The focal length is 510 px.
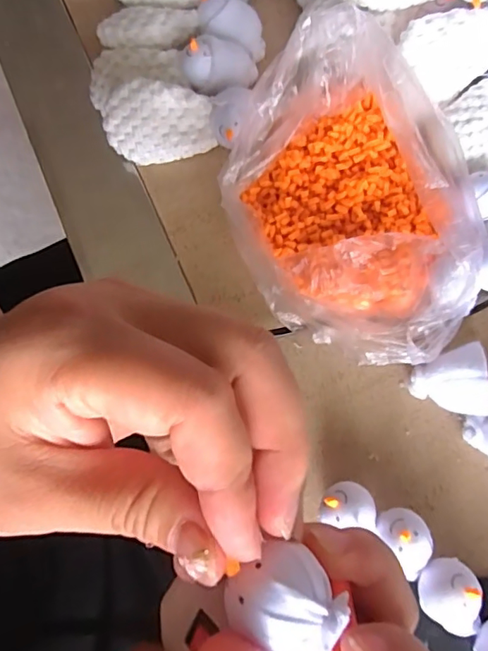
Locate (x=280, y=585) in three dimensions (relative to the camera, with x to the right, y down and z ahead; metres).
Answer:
(0.010, 0.061, 0.129)

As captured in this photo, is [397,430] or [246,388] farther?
[397,430]

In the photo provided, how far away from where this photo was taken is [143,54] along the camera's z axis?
0.902 feet

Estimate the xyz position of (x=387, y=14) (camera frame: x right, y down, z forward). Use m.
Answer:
(0.075, -0.162, 0.245)

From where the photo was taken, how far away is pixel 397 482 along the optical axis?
245 millimetres

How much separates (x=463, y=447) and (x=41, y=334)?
20.7 centimetres

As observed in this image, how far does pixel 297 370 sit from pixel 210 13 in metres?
0.20

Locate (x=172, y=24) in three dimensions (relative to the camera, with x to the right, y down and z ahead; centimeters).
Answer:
(-3.9, -16.7, 27.3)

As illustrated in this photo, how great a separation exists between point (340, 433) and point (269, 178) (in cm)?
13.9

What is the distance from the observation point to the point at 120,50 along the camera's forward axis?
0.28 metres

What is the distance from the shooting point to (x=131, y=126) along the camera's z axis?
270 mm

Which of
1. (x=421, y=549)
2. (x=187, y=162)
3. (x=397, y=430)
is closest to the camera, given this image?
(x=421, y=549)

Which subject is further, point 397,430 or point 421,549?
point 397,430

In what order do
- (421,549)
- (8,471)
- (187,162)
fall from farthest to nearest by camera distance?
(187,162) > (421,549) > (8,471)

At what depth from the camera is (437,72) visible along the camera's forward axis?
24.3cm

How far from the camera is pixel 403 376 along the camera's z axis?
255 mm

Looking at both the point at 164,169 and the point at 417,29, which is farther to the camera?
the point at 164,169

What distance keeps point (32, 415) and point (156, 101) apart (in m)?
0.19

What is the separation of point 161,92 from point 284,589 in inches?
9.16

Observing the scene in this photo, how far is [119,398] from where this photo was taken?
0.390 ft

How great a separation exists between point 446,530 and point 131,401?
0.19 m

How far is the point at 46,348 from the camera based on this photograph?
0.12 meters

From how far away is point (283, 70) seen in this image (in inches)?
9.37
